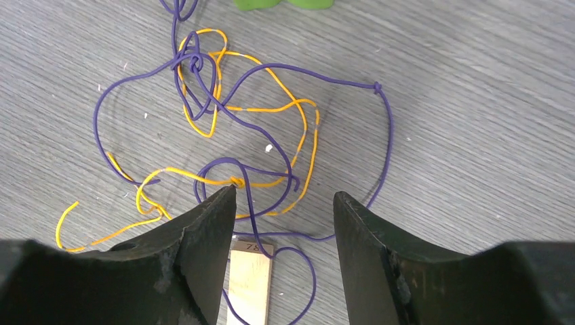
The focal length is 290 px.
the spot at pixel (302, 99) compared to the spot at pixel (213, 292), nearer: the spot at pixel (213, 292)
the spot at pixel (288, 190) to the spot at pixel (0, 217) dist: 20.8 cm
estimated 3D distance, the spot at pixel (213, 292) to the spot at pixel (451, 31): 17.4 cm
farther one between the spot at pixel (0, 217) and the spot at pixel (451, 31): the spot at pixel (0, 217)
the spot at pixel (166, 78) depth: 17.9 cm
